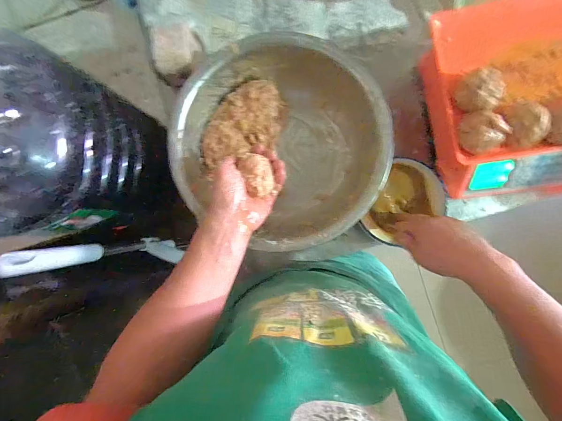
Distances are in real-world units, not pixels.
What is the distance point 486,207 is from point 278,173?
40.4 centimetres

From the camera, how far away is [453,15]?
476 mm

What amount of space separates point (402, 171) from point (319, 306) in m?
0.322

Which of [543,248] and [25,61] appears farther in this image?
[543,248]

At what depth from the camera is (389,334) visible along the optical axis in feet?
0.858

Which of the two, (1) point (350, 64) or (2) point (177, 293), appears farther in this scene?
(1) point (350, 64)

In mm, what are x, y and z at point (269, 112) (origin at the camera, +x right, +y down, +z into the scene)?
(-22, -187, 523)

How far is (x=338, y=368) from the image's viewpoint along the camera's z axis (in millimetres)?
207

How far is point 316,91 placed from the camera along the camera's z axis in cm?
51.6

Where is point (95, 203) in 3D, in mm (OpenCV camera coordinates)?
(-251, -10, 372)

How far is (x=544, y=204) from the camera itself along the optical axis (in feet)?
4.617

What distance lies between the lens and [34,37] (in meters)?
0.608

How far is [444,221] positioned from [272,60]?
39.3 centimetres

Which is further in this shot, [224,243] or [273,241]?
[273,241]

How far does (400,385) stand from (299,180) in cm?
39.3

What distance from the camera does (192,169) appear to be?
48.1cm

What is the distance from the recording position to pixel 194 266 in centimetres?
32.7

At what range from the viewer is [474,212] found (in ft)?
1.700

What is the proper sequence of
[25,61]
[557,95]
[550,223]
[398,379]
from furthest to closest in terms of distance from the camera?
[550,223] > [557,95] > [25,61] > [398,379]

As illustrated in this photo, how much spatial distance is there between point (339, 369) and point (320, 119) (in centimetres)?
45.1

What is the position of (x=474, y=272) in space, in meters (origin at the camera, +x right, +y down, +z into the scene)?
(0.240, 0.077, 0.341)

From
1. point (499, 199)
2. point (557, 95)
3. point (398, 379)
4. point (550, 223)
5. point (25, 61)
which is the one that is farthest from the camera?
point (550, 223)

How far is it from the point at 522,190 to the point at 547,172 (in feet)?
0.141
